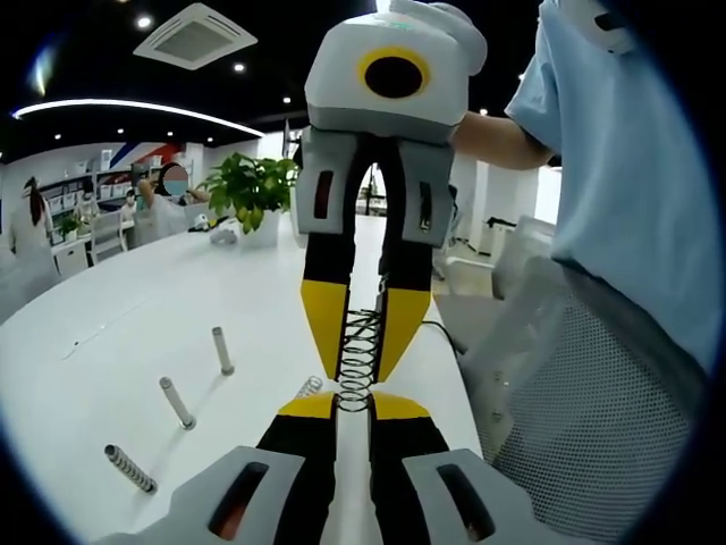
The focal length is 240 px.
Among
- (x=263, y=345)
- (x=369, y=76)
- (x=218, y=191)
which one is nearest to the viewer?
(x=369, y=76)

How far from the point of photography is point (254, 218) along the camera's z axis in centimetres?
67.1

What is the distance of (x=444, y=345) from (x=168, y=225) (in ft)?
5.128

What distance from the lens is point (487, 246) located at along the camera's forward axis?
386.6cm

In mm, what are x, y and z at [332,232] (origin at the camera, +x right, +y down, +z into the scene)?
(-10, -22, 106)

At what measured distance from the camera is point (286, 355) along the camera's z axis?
0.274 meters

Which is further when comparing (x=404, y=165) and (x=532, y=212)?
(x=532, y=212)

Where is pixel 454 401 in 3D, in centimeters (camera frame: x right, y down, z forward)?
(10.4, 12.7, 21.5)

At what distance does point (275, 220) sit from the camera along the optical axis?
0.747 metres

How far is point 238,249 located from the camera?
735mm

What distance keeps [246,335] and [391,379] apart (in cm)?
20.3

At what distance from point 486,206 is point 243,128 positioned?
562.2 centimetres

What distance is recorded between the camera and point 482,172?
140.52 inches

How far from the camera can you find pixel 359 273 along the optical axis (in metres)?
0.566

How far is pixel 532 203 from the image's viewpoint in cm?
338.2

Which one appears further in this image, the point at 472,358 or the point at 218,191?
the point at 218,191

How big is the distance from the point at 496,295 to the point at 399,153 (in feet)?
4.171
